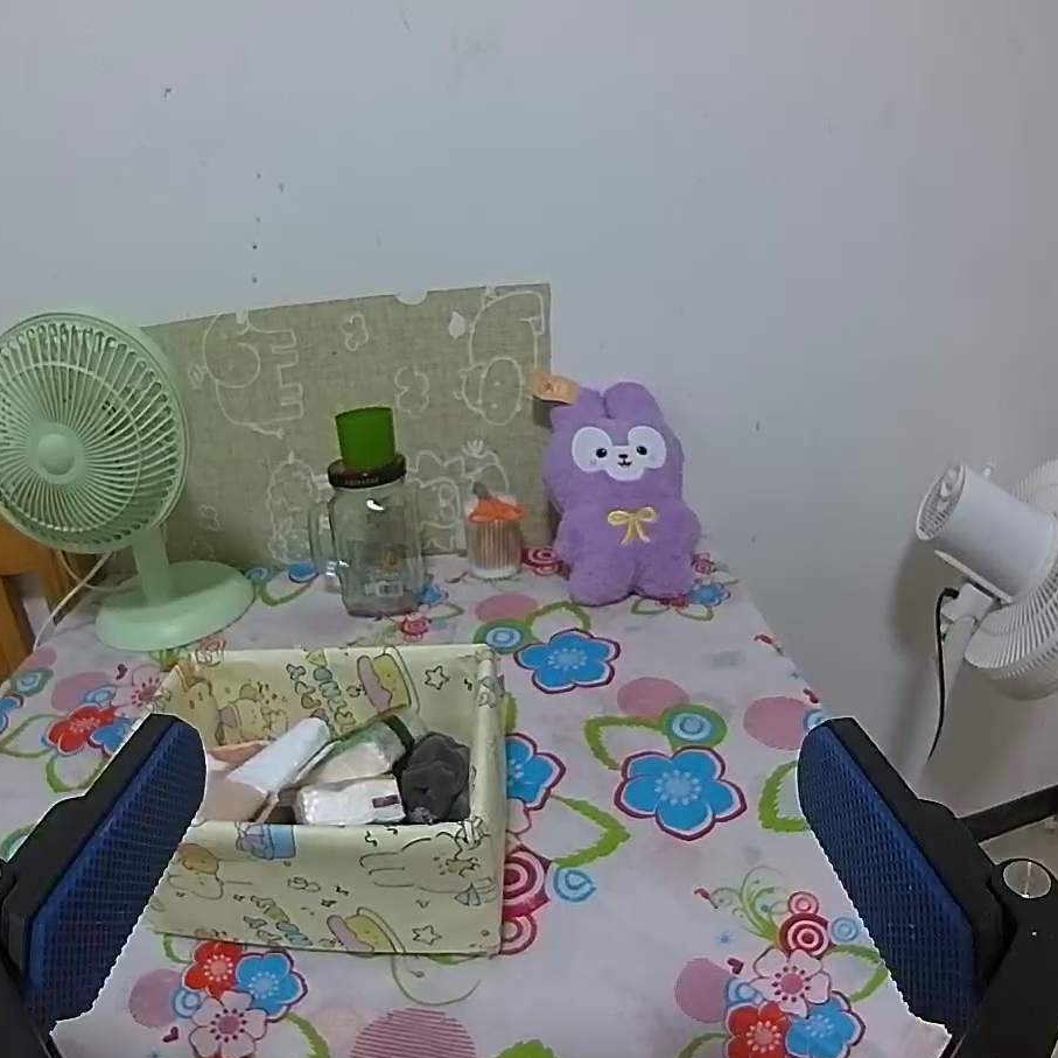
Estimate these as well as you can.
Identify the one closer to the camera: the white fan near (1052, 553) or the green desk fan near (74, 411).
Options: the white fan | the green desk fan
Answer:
the green desk fan
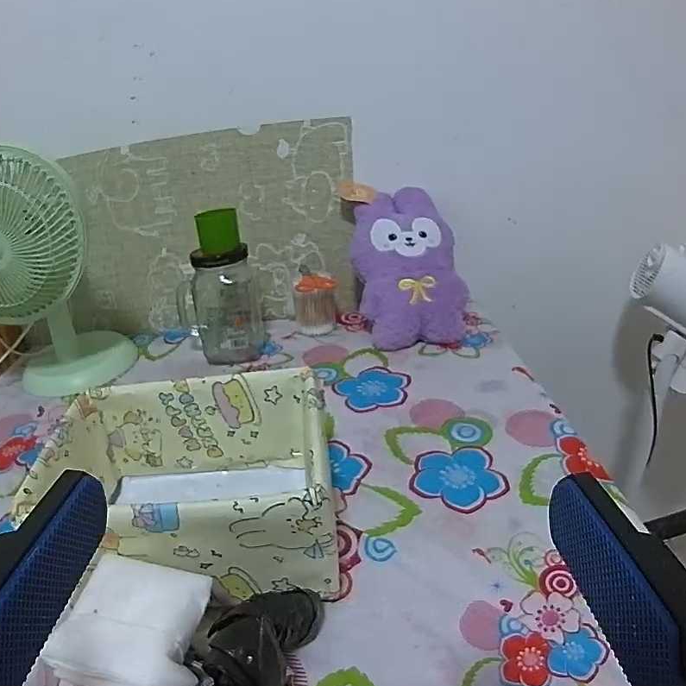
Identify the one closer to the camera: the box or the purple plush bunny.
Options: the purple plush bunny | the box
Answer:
the box
